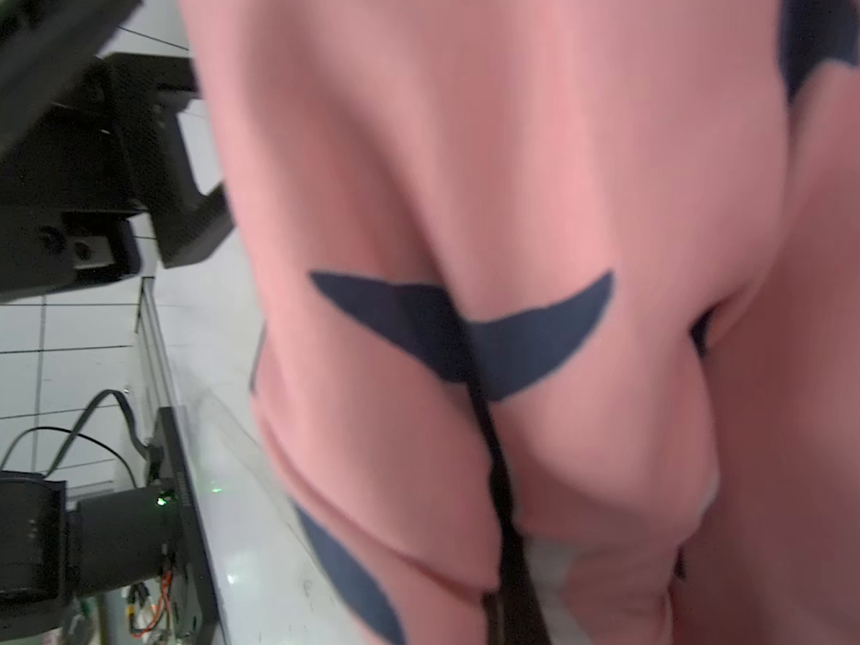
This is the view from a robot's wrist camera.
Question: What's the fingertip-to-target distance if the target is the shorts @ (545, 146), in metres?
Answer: 0.077 m.

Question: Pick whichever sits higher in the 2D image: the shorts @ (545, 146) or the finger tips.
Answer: The shorts @ (545, 146).

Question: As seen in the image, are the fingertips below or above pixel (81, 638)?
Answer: Above.

